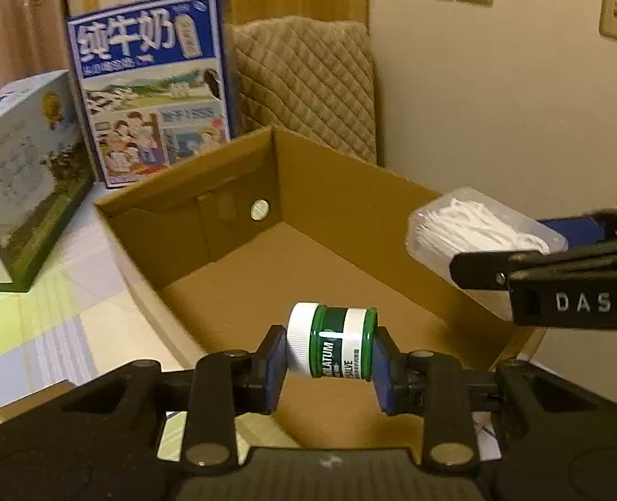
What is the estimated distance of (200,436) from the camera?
68 millimetres

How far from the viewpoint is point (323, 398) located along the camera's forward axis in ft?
1.088

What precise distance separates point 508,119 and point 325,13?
1.406ft

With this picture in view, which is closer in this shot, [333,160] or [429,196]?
[429,196]

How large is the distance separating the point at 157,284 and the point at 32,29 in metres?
1.217

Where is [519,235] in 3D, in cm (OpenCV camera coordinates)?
(11.6, -0.7, 20.9)

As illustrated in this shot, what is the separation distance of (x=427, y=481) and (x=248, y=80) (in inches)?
27.84

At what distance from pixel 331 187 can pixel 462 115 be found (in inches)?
20.79

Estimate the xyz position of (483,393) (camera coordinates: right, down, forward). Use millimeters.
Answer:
(42, 35, 90)

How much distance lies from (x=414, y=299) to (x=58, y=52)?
135.1 cm

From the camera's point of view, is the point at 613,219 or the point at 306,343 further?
the point at 613,219

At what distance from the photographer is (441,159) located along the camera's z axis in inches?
35.07

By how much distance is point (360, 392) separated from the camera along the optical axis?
0.334m

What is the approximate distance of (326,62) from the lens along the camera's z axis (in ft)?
2.467

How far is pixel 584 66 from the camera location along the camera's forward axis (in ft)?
1.784

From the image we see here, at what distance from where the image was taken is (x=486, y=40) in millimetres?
668

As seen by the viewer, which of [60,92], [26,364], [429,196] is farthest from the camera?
[60,92]

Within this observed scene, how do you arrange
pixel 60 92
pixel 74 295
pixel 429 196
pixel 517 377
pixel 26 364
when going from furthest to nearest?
pixel 60 92 → pixel 74 295 → pixel 26 364 → pixel 429 196 → pixel 517 377

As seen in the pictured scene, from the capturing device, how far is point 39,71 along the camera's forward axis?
1.104 meters

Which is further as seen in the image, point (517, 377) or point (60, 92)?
point (60, 92)

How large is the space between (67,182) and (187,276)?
10.91 inches

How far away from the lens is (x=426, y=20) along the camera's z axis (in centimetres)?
74.4

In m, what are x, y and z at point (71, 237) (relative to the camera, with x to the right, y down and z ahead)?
(-0.332, -0.015, 0.518)
